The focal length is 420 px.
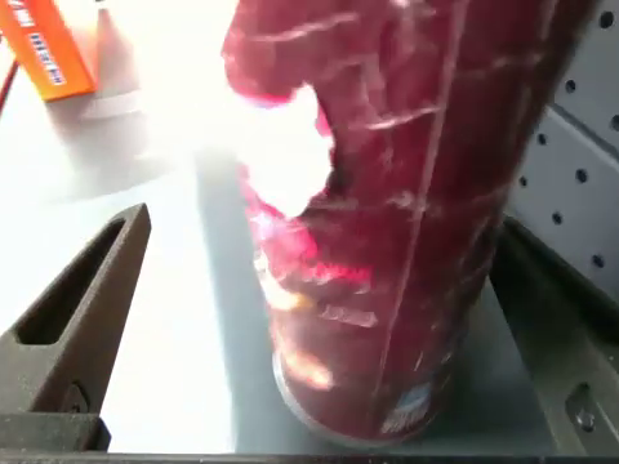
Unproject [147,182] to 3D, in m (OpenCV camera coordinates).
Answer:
(-0.097, -0.030, 0.248)

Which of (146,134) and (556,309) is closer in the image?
(556,309)

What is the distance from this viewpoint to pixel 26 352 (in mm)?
72

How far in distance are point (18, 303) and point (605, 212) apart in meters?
0.257

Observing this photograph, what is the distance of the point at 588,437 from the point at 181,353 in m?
0.145

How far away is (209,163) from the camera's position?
10.18 inches

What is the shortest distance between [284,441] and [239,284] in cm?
7.3

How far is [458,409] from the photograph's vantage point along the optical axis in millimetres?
164

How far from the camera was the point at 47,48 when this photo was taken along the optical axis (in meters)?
0.274

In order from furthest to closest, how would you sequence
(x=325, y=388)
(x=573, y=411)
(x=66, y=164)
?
1. (x=66, y=164)
2. (x=325, y=388)
3. (x=573, y=411)

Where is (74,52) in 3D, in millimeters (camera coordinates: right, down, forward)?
(-164, -125, 283)

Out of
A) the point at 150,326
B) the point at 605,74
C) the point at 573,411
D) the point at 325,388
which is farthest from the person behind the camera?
the point at 150,326

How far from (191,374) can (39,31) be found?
0.247 m

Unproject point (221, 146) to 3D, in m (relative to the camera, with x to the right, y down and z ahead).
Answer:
(-0.057, -0.055, 0.269)

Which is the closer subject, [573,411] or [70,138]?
[573,411]

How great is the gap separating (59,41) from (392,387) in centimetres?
30.2

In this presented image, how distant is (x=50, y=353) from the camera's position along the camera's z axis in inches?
2.84

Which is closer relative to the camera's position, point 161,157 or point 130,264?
point 130,264

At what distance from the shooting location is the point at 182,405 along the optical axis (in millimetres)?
165

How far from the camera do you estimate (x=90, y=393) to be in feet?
0.273

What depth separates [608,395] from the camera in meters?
0.076

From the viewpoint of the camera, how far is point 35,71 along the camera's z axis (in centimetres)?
28.1

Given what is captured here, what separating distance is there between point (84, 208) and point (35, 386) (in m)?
0.192
